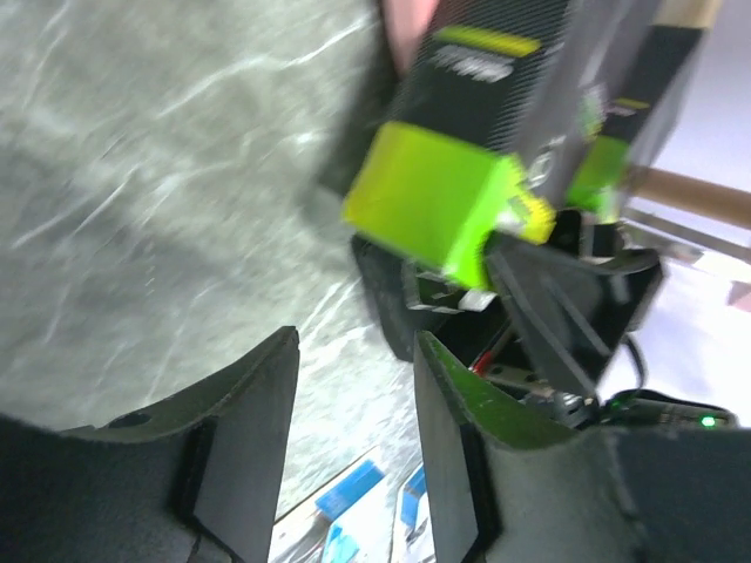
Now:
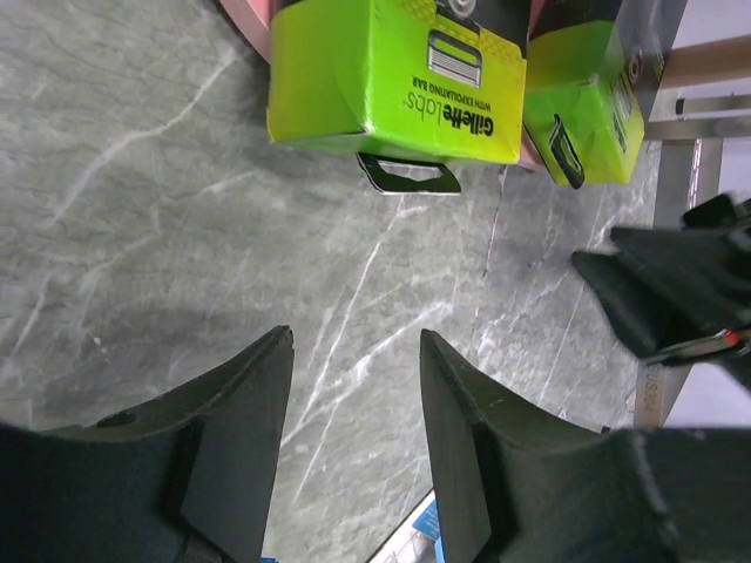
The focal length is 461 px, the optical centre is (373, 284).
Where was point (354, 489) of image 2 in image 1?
[286, 457]
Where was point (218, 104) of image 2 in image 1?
[337, 59]
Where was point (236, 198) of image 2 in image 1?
[313, 155]
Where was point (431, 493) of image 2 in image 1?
[338, 476]
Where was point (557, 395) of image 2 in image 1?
hidden
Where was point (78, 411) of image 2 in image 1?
[103, 310]
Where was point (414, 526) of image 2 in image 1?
[316, 503]
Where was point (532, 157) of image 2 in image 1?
hidden
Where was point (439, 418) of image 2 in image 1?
on the gripper
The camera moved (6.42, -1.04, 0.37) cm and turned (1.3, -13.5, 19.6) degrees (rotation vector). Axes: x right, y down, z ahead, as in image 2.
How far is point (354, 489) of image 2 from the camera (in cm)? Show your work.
In image 1: (286, 457)
Lens distortion: small
Without the rotation = (286, 457) rotated by (-1.3, 13.5, -19.6) degrees = (458, 470)
Parallax in x = 458 - 354 = 104 px
Pixels from centre = 458 - 373 = 85 px
Depth = (focal length × move right - pixels from centre × move ahead) / parallax = (461 × 6.42 - 85 × 0.37) / 104 = (2959.62 - 31.45) / 104 = 2928.17 / 104 = 28.2 cm
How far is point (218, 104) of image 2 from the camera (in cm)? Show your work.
In image 1: (337, 59)
Lens distortion: small
Without the rotation = (337, 59) rotated by (-1.3, 13.5, -19.6) degrees = (373, 80)
Parallax in x = 373 - 218 = 155 px
Pixels from centre = 373 - 373 = 0 px
Depth = (focal length × move right - pixels from centre × move ahead) / parallax = (461 × 6.42 - 0 × 0.37) / 155 = (2959.62 - 0) / 155 = 2959.62 / 155 = 19.1 cm
